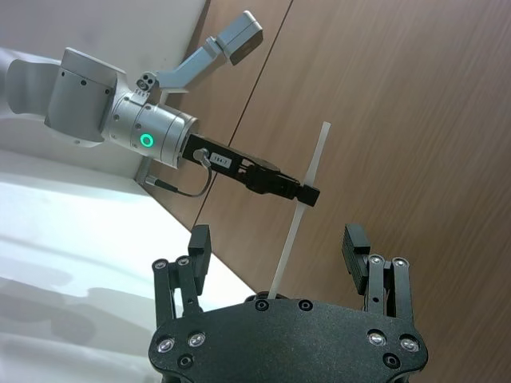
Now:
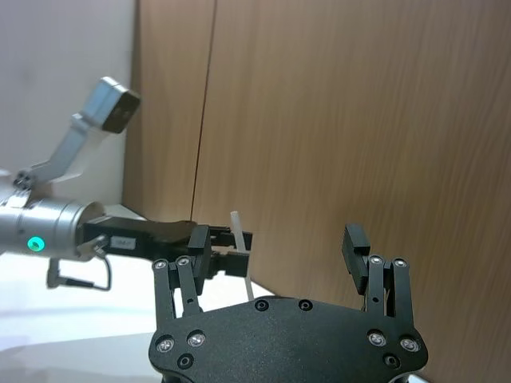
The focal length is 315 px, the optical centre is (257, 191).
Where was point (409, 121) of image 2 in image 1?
[436, 175]
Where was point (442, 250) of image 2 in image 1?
[436, 298]
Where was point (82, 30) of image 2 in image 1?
[152, 10]
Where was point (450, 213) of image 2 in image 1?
[452, 266]
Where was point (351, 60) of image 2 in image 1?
[397, 107]
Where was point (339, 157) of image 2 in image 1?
[362, 189]
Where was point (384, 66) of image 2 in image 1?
[426, 121]
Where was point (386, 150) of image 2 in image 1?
[407, 194]
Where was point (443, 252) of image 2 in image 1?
[436, 300]
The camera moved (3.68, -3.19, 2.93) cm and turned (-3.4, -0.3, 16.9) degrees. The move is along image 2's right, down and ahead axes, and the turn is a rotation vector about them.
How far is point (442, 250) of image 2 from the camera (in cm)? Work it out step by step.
Same point in image 1: (436, 298)
Lens distortion: small
With the camera's turn undone = (436, 298) rotated by (3.4, 0.3, -16.9) degrees = (456, 222)
Disparity in y = 222 − 250 = -28 px
Pixels from centre = 222 − 191 = 31 px
Depth = (focal length × move down − pixels from centre × move ahead) / disparity = (315 × (-3.19) − 31 × 2.93) / (-28) = (-1004.85 − 90.83) / (-28) = -1095.68 / (-28) = 39.1 cm
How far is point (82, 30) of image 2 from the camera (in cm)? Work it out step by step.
Same point in image 1: (152, 10)
Lens distortion: small
With the camera's turn undone = (152, 10) rotated by (3.4, 0.3, -16.9) degrees = (98, 25)
Disparity in x = 98 − 82 = 16 px
Pixels from centre = 98 − 257 = -159 px
Depth = (focal length × move right − pixels from centre × move ahead) / disparity = (315 × 3.68 − (-159) × 2.93) / 16 = (1159.2 − (-465.87)) / 16 = 1625.07 / 16 = 101.6 cm
